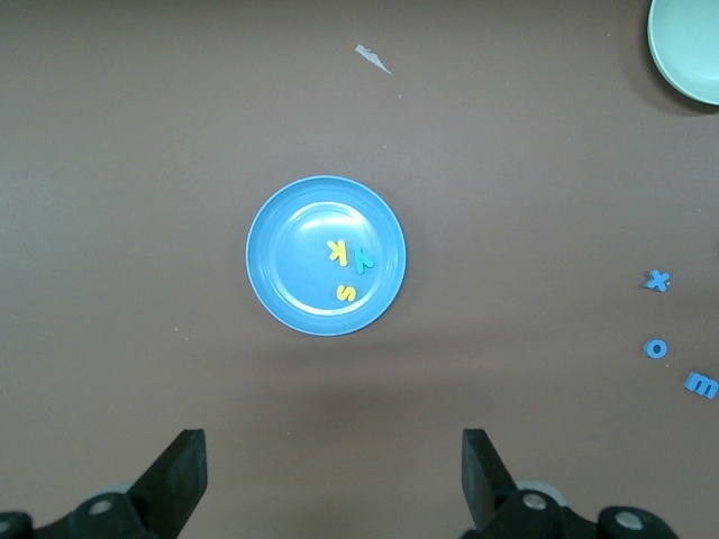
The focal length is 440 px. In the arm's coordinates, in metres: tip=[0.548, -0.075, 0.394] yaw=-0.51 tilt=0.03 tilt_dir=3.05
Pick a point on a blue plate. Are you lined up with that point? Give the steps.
Blue plate: at (326, 240)
Where the gripper would land: (363, 292)
Gap right in the picture ≈ -0.047 m
Gap up in the picture ≈ 0.067 m
Picture right, in the arm's axes = (cos(yaw), sin(yaw)) = (cos(-0.51), sin(-0.51)) = (0.873, -0.488)
Picture up, in the arm's axes = (-sin(yaw), cos(yaw)) = (0.488, 0.873)
Move = gap right × picture right + gap up × picture up = -0.047 × (0.873, -0.488) + 0.067 × (0.488, 0.873) = (-0.008, 0.081) m
New position = tip + move = (0.548, -0.075) + (-0.008, 0.081) = (0.540, 0.006) m
Distance to move = √((-0.008)² + 0.081²) = 0.081 m
Lined up (within 0.02 m)? 0.081 ≥ 0.02, so no
